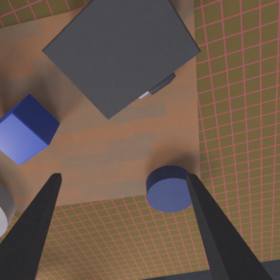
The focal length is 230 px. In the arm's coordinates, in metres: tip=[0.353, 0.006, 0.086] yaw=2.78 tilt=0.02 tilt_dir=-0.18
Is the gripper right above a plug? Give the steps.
Plug: pixel (160, 85)
Going straight down, the gripper lands at: (127, 81)
Gap right in the picture ≈ 0.028 m
Gap up in the picture ≈ 0.001 m
Picture right, in the arm's axes = (cos(yaw), sin(yaw)) = (cos(2.78), sin(2.78)) = (-0.935, 0.354)
Picture up, in the arm's axes = (-sin(yaw), cos(yaw)) = (-0.354, -0.935)
Move = gap right × picture right + gap up × picture up = 0.028 × (-0.935, 0.354) + 0.001 × (-0.354, -0.935) = (-0.027, 0.009) m
New position = tip + move = (0.353, 0.006) + (-0.027, 0.009) = (0.326, 0.015) m
Distance to move = √((-0.027)² + 0.009²) = 0.028 m
Lined up (within 0.02 m)? 0.028 ≥ 0.02, so no
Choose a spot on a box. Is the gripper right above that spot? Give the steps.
Box: pixel (121, 50)
Going straight down, the gripper lands at: (127, 81)
Gap right in the picture ≈ -0.002 m
Gap up in the picture ≈ 0.044 m
Picture right, in the arm's axes = (cos(yaw), sin(yaw)) = (cos(2.78), sin(2.78)) = (-0.935, 0.354)
Picture up, in the arm's axes = (-sin(yaw), cos(yaw)) = (-0.354, -0.935)
Move = gap right × picture right + gap up × picture up = -0.002 × (-0.935, 0.354) + 0.044 × (-0.354, -0.935) = (-0.014, -0.042) m
New position = tip + move = (0.353, 0.006) + (-0.014, -0.042) = (0.339, -0.036) m
Distance to move = √((-0.014)² + (-0.042)²) = 0.044 m
Lined up (within 0.02 m)? 0.044 ≥ 0.02, so no
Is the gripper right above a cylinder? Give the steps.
Cylinder: pixel (168, 189)
Going straight down, the gripper lands at: (127, 81)
Gap right in the picture ≈ 0.047 m
Gap up in the picture ≈ -0.112 m
Picture right, in the arm's axes = (cos(yaw), sin(yaw)) = (cos(2.78), sin(2.78)) = (-0.935, 0.354)
Picture up, in the arm's axes = (-sin(yaw), cos(yaw)) = (-0.354, -0.935)
Move = gap right × picture right + gap up × picture up = 0.047 × (-0.935, 0.354) + (-0.112) × (-0.354, -0.935) = (-0.004, 0.121) m
New position = tip + move = (0.353, 0.006) + (-0.004, 0.121) = (0.349, 0.127) m
Distance to move = √((-0.004)² + 0.121²) = 0.121 m
Lined up (within 0.02 m)? 0.121 ≥ 0.02, so no
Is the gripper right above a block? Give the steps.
Block: pixel (23, 130)
Going straight down, the gripper lands at: (127, 81)
Gap right in the picture ≈ -0.084 m
Gap up in the picture ≈ -0.029 m
Picture right, in the arm's axes = (cos(yaw), sin(yaw)) = (cos(2.78), sin(2.78)) = (-0.935, 0.354)
Picture up, in the arm's axes = (-sin(yaw), cos(yaw)) = (-0.354, -0.935)
Move = gap right × picture right + gap up × picture up = -0.084 × (-0.935, 0.354) + (-0.029) × (-0.354, -0.935) = (0.089, -0.003) m
New position = tip + move = (0.353, 0.006) + (0.089, -0.003) = (0.442, 0.003) m
Distance to move = √(0.089² + (-0.003)²) = 0.089 m
Lined up (within 0.02 m)? 0.089 ≥ 0.02, so no
